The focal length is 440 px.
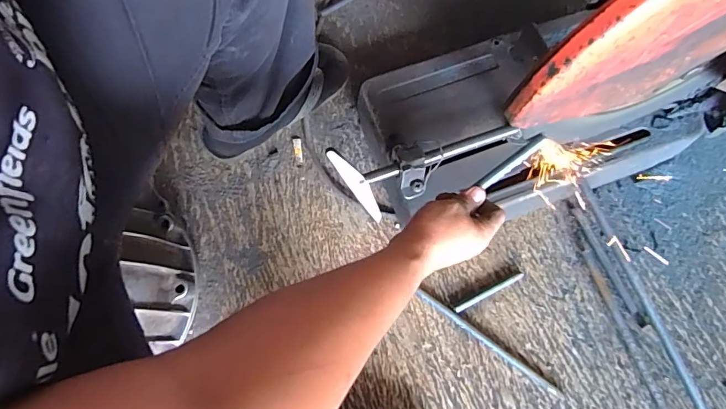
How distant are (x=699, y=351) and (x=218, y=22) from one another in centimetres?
71.7

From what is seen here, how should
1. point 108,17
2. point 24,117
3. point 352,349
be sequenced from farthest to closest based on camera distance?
point 108,17 > point 352,349 > point 24,117

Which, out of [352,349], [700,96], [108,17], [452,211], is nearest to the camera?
[352,349]

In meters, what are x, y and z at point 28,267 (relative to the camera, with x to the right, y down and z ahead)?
(-0.141, 0.026, 0.184)

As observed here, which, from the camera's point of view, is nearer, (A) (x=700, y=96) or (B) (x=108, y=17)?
(B) (x=108, y=17)

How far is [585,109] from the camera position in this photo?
358mm

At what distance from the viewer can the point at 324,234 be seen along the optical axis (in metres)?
0.653

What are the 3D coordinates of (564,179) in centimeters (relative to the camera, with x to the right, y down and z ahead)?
(27.3, -3.4, 59.0)

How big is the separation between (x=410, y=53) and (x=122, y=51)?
1.649ft

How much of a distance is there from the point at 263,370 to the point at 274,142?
497 millimetres

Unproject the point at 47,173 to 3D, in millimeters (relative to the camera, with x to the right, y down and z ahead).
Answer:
(-148, -14, 205)

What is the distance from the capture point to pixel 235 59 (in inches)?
17.97

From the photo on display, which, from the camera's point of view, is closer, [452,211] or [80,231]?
[80,231]

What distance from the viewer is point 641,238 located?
2.100 ft

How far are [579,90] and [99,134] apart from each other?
0.378 metres

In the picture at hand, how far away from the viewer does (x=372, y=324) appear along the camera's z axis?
1.013 ft

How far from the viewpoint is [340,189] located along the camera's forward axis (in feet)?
2.193

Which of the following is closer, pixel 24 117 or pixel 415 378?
pixel 24 117

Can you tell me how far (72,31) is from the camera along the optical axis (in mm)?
314

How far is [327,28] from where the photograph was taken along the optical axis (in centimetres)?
75.1

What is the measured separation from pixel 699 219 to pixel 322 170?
0.568 m

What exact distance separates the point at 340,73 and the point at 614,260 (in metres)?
0.491

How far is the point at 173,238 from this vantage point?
2.031 feet
